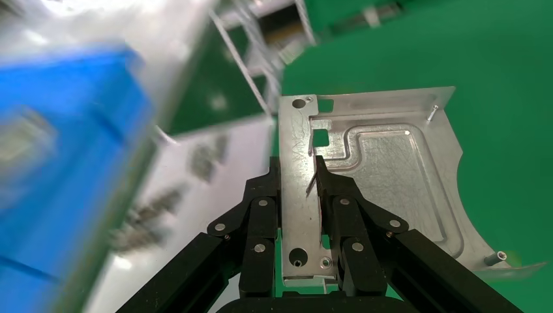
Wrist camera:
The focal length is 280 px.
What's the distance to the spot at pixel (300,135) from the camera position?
0.164m.
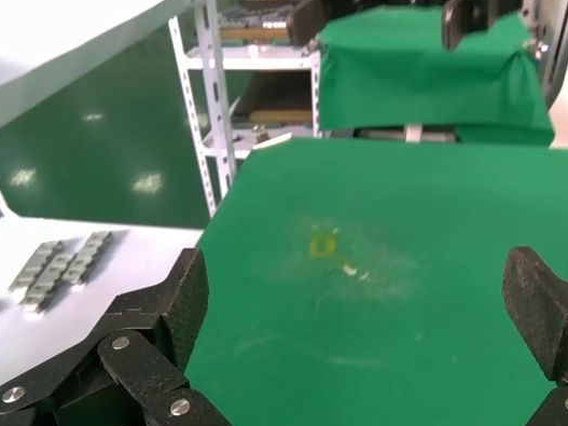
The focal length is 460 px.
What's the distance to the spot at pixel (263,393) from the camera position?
0.420m.
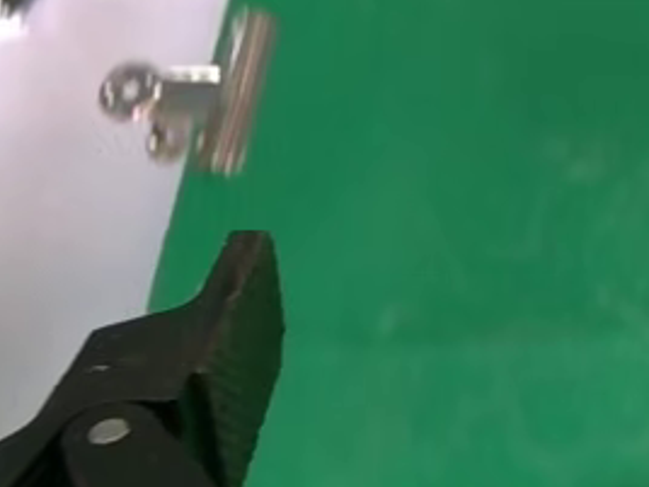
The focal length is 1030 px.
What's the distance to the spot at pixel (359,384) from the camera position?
0.320m.
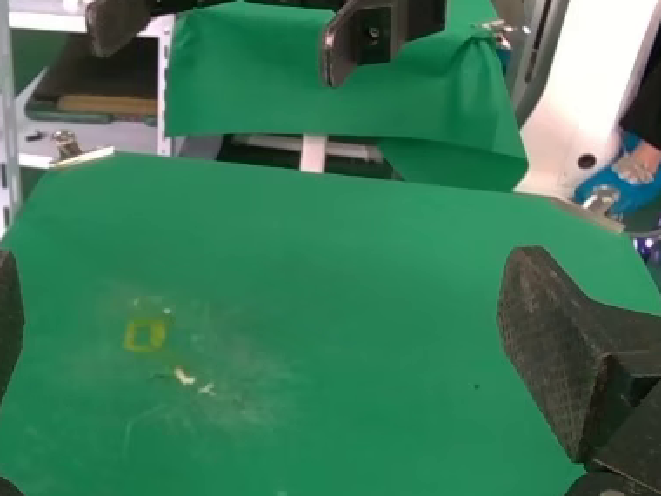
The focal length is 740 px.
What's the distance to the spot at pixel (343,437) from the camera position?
0.543m.
